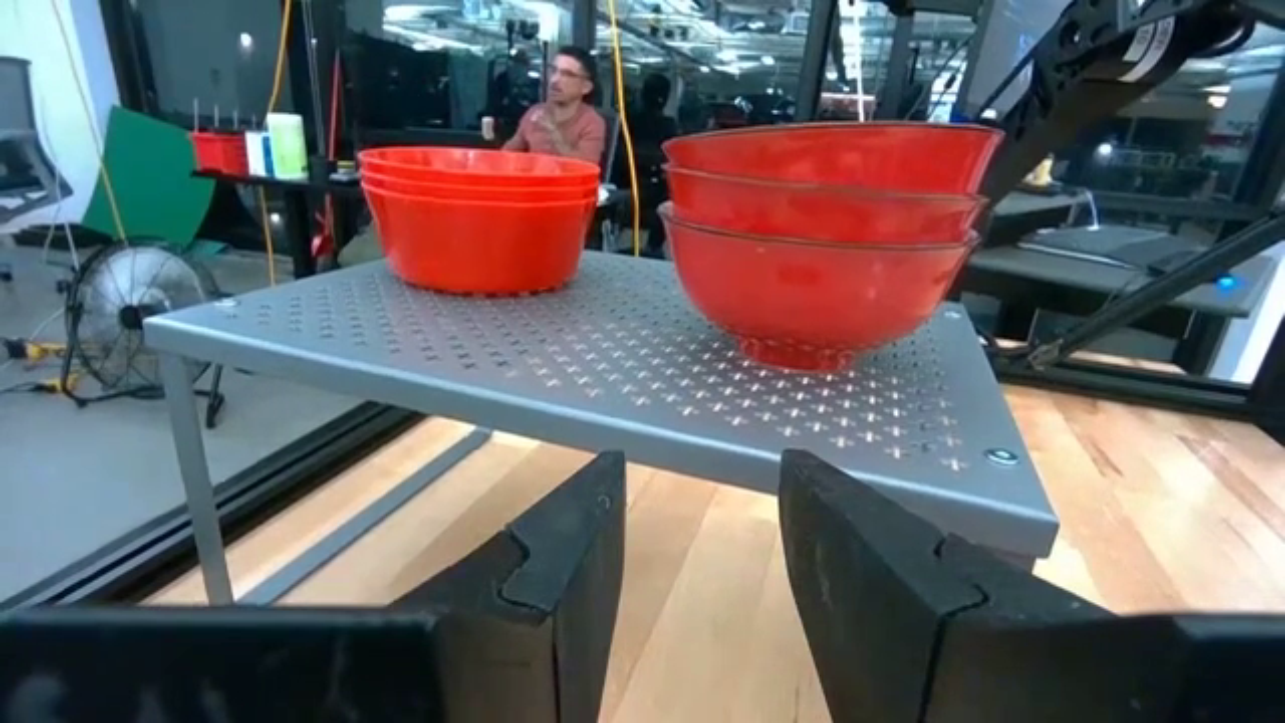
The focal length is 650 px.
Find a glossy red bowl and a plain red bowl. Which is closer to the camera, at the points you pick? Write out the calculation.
Glossy red bowl: pixel (569, 173), depth ≈ 35.4 cm
Plain red bowl: pixel (890, 157), depth ≈ 19.9 cm
Compare the depths: 19.9 < 35.4
Closer: plain red bowl
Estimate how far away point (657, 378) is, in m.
0.237
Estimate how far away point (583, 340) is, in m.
0.272
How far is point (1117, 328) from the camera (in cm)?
68.9
